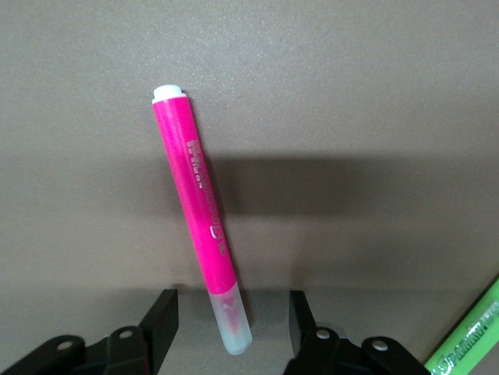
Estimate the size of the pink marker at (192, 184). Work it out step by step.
Actual size ≈ 13.7 cm
Endpoints: (166, 84), (237, 354)
Apparent size = √((237 − 166)² + (354 − 84)²) = 279 px
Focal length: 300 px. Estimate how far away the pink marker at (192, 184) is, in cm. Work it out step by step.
Depth = focal length × actual size / apparent size = 300 × 13.7 / 279 = 14.7 cm
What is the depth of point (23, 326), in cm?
16.6
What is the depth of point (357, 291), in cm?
15.8
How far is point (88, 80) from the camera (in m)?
0.136
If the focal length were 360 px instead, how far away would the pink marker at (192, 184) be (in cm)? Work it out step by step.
Depth = focal length × actual size / apparent size = 360 × 13.7 / 279 = 17.7 cm
